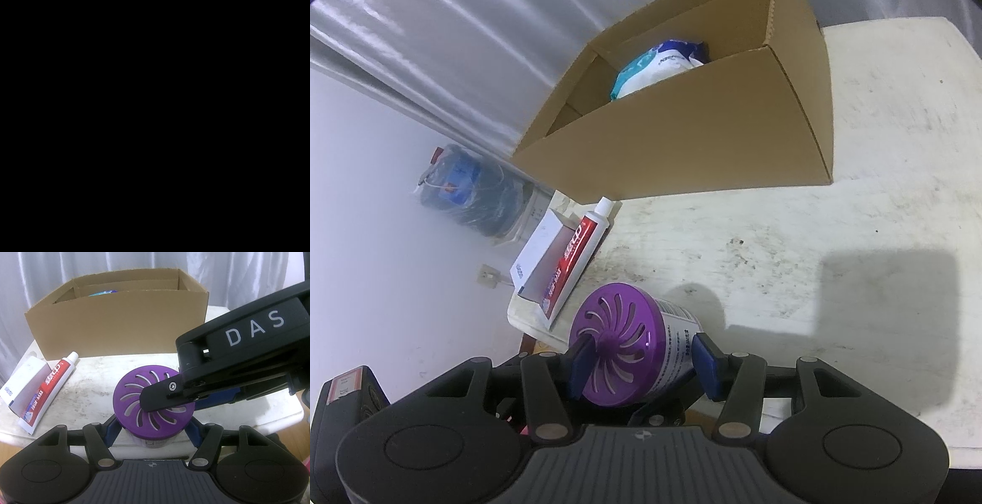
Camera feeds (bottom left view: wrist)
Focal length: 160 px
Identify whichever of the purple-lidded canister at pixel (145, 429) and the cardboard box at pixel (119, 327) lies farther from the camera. cardboard box
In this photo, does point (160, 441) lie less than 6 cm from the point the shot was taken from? No.
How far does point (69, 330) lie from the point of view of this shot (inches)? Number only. 9.0
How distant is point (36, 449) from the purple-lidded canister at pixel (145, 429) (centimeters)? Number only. 7.4
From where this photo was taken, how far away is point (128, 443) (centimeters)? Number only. 16.4
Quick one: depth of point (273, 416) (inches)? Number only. 7.2
